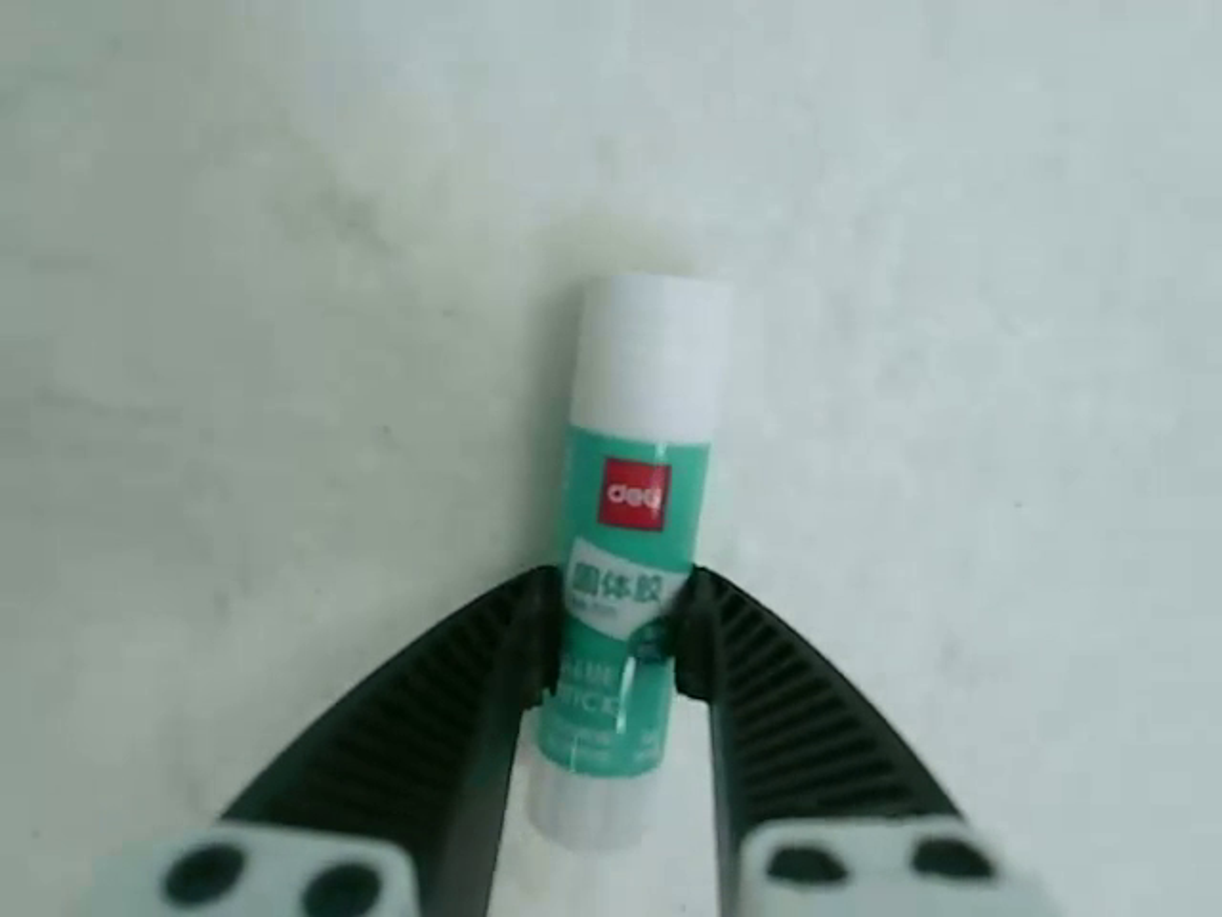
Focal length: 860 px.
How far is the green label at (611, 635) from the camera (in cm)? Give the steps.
Real span ~ 5.1 cm
Edge pixels: (593, 775), (638, 442)
Apparent span = sqrt((638 - 593)**2 + (775 - 442)**2) = 336 px
Depth = focal length * real span / apparent span = 860 * 5.1 / 336 = 13.1 cm
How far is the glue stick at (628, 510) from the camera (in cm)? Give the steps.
Real span ~ 8.6 cm
Edge pixels: (584, 847), (660, 277)
Apparent span = sqrt((660 - 584)**2 + (847 - 277)**2) = 575 px
Depth = focal length * real span / apparent span = 860 * 8.6 / 575 = 12.9 cm
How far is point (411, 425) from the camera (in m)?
0.136
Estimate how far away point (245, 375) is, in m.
0.130
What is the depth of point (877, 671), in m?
0.159
